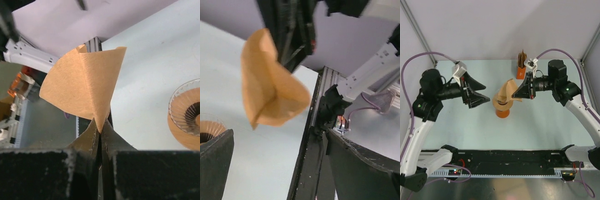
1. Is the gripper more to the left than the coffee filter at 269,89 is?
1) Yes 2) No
2
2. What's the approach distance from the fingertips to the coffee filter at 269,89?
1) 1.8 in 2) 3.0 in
2
